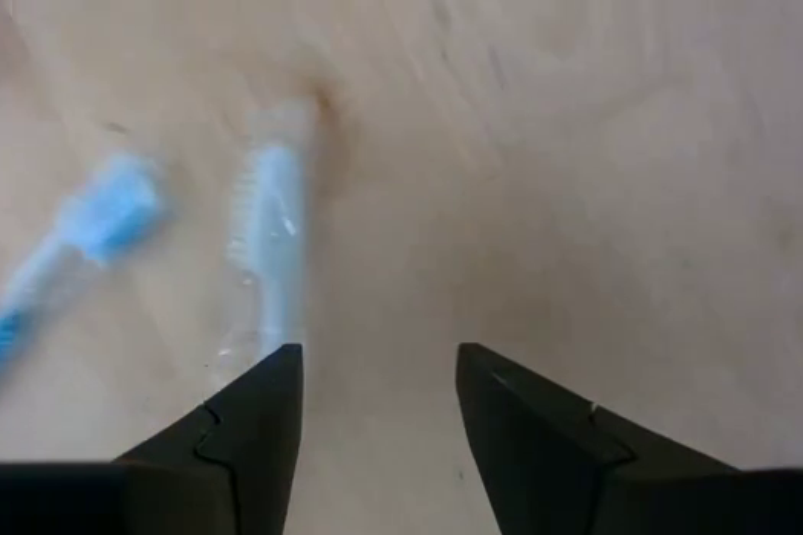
The alignment correction needed for the white wrapped toothbrush at (265, 230) in the gripper frame is 2.8cm left and 2.2cm up.
The white wrapped toothbrush at (265, 230) appears at a camera distance of 13.0cm.
